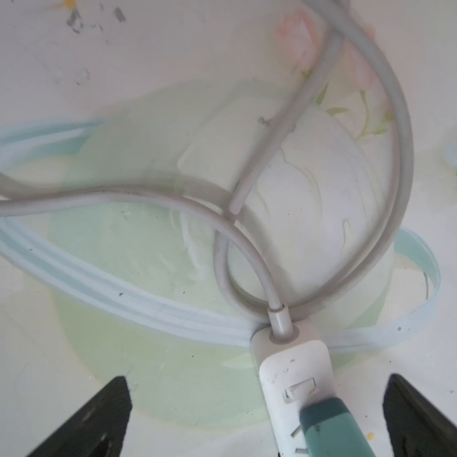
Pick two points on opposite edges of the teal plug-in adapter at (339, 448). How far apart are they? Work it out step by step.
Actual size ≈ 2.9 cm
Endpoints: (309, 456), (368, 442)
Apparent size = √((368 - 309)² + (456 - 442)²) = 61 px
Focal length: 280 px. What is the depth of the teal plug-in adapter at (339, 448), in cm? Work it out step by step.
Distance = focal length · actual size / apparent size = 280 · 2.9 / 61 = 13.3 cm
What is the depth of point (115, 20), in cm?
12.8
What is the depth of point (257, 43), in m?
0.141
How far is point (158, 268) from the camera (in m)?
0.151
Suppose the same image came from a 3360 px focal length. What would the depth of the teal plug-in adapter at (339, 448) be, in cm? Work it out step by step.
Distance = focal length · actual size / apparent size = 3360 · 2.9 / 61 = 159.7 cm
